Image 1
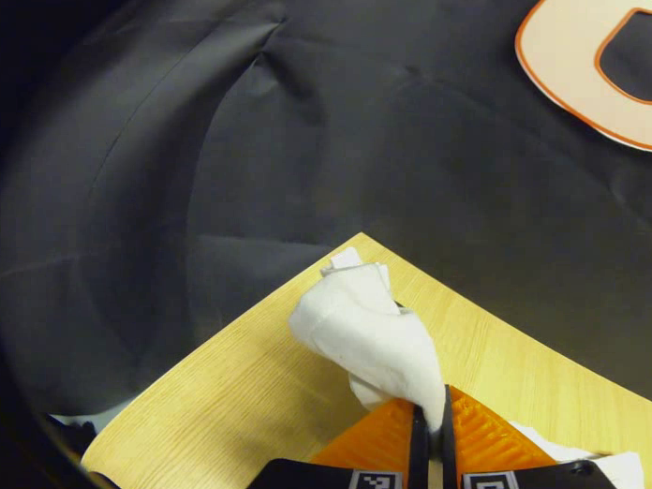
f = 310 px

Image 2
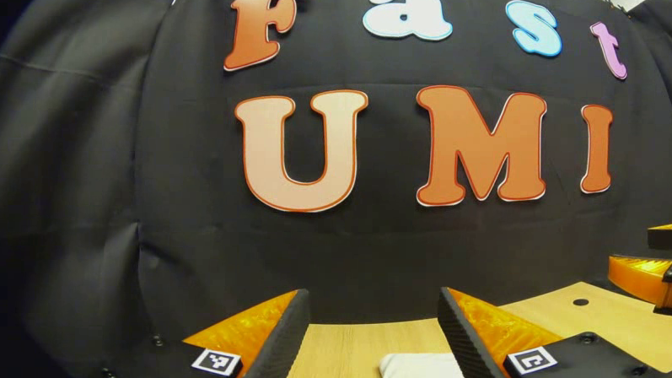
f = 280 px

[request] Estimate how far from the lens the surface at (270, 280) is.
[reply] approximately 672 millimetres
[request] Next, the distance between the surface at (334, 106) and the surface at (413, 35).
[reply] approximately 335 millimetres
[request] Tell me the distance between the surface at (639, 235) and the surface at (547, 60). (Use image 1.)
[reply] approximately 298 millimetres
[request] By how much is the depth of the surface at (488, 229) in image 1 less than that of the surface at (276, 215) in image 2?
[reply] 263 millimetres
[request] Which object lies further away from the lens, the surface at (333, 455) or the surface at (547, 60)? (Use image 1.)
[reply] the surface at (547, 60)
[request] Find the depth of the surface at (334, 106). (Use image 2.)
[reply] approximately 646 millimetres
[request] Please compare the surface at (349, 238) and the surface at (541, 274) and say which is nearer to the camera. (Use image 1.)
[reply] the surface at (541, 274)
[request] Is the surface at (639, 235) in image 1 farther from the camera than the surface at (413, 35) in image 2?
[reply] no
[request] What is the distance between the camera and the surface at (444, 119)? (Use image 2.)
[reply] approximately 614 millimetres
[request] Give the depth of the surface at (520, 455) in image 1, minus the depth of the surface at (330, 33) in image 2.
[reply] -584 millimetres
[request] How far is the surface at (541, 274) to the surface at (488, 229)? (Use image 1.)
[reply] approximately 121 millimetres
